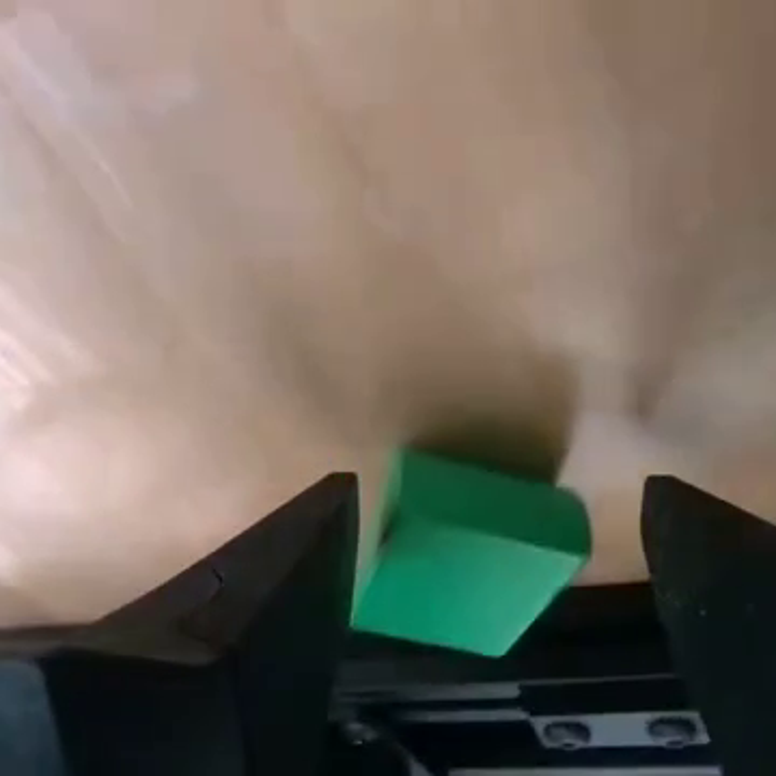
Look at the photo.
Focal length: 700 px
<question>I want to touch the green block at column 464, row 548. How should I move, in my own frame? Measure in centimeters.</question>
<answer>The fingertips need to go 0.6 cm left, 0.3 cm down and 0.4 cm back.</answer>
